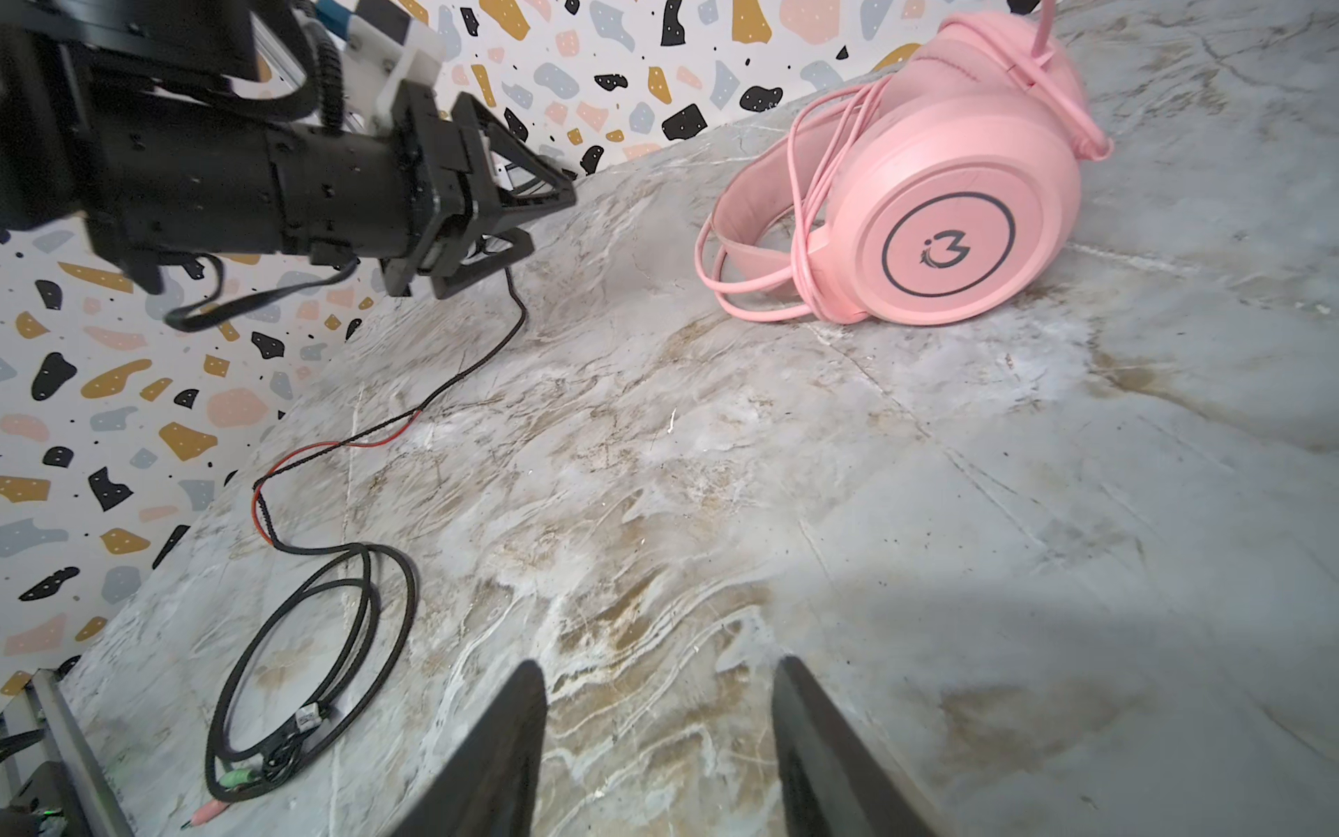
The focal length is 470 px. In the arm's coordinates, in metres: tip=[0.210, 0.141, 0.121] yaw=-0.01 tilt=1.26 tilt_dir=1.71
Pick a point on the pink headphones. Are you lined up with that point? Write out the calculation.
Pink headphones: at (941, 164)
Spot straight below the gripper: (793, 771)
Gap right in the picture ≈ 0.118 m
Gap up in the picture ≈ 0.167 m
Picture right, in the arm's axes = (cos(yaw), sin(yaw)) = (cos(-0.01), sin(-0.01)) = (1.000, -0.010)
Picture up, in the arm's axes = (-sin(yaw), cos(yaw)) = (0.010, 1.000)
Move = gap right · picture right + gap up · picture up = 0.118 · (1.000, -0.010) + 0.167 · (0.010, 1.000) = (0.120, 0.166) m
Target = tip + move = (0.210, 0.141) + (0.120, 0.166) = (0.330, 0.307) m
Length of the move = √(0.120² + 0.166²) = 0.205 m
Lined up (within 0.02 m)? 0.205 ≥ 0.02, so no
